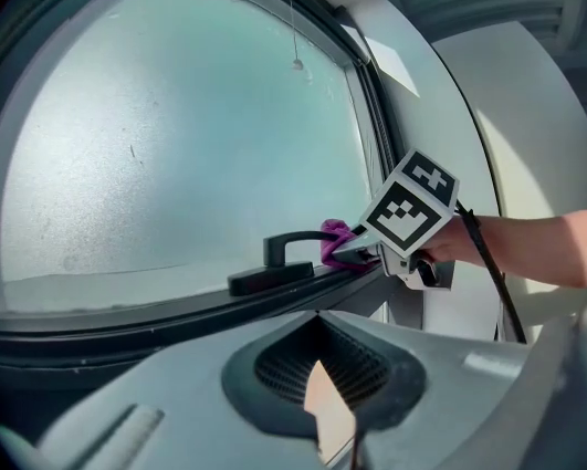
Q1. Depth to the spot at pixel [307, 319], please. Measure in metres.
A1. approximately 0.093 m

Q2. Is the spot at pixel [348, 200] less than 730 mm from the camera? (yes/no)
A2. yes

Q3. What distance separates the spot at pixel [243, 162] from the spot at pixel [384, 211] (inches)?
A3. approximately 8.6 in

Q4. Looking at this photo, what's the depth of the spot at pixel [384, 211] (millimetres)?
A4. approximately 135 mm

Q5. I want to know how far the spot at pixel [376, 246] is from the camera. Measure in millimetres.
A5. approximately 172 mm

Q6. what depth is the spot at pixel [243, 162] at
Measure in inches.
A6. approximately 9.8 in

